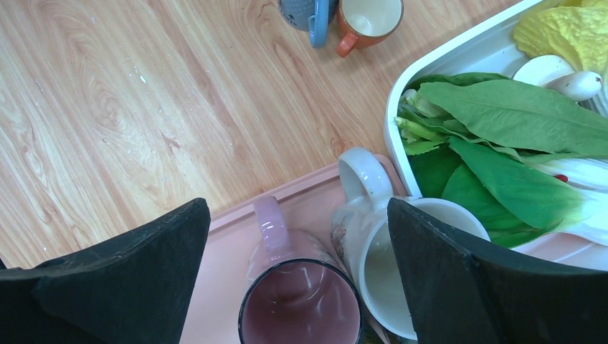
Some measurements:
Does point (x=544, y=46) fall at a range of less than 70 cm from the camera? Yes.
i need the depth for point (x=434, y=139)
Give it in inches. 11.8 in.
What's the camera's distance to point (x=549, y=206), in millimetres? 264 mm.
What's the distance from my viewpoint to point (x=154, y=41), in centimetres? 32.9 cm.
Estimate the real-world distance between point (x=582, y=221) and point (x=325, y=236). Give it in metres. 0.247 m.
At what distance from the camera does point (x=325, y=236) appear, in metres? 0.331 m.
